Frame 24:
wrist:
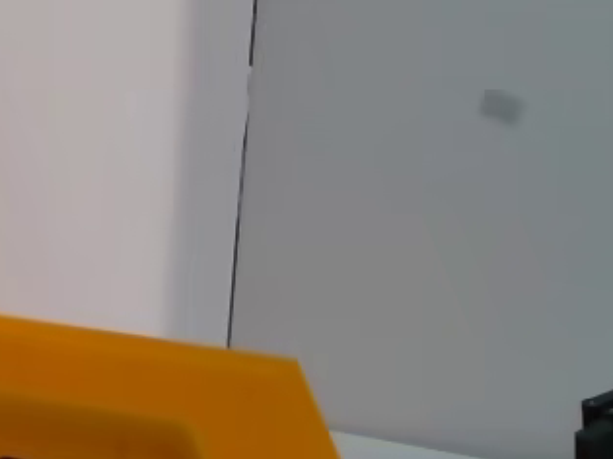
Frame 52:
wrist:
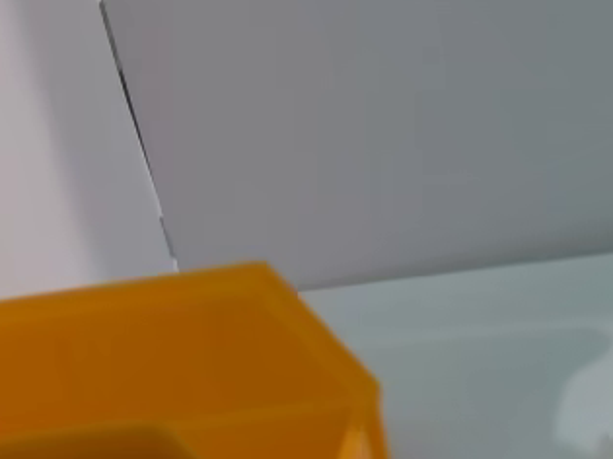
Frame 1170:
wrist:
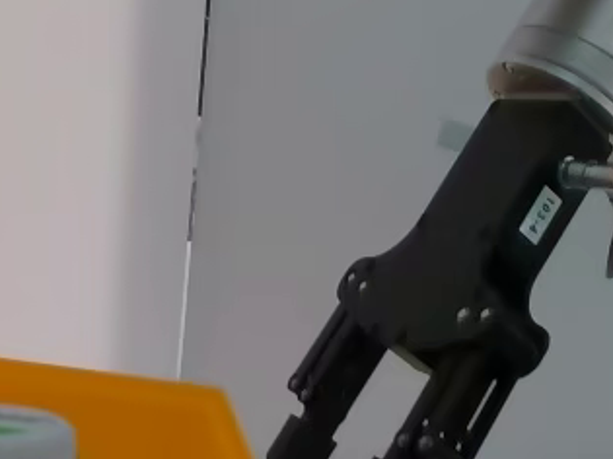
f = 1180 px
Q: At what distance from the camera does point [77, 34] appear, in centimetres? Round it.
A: Around 76 centimetres.
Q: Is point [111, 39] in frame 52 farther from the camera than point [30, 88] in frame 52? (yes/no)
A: Yes.
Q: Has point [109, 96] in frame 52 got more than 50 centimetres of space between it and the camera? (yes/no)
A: Yes.
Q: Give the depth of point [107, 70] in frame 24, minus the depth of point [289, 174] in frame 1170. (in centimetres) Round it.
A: -14 centimetres.
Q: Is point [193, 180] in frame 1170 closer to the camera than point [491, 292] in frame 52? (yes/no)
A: No.
